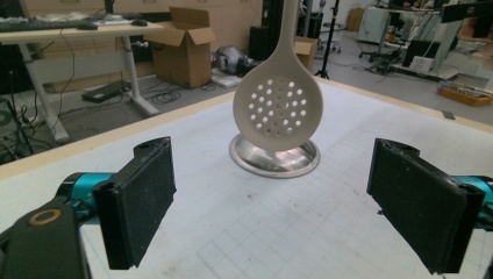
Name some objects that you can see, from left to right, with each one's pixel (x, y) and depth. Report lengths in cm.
1. black keyboard: [31, 26]; 124.7 cm
2. white desk: [41, 72]; 153.6 cm
3. black computer mouse: [88, 26]; 132.7 cm
4. black computer mouse: [142, 22]; 150.9 cm
5. brown cardboard box: [180, 51]; 220.0 cm
6. white desk: [224, 220]; 29.2 cm
7. round metal stand: [298, 162]; 39.2 cm
8. brown cardboard box: [305, 48]; 271.2 cm
9. black tripod: [322, 72]; 187.4 cm
10. brown cardboard box: [356, 14]; 479.3 cm
11. brown cardboard box: [471, 100]; 241.2 cm

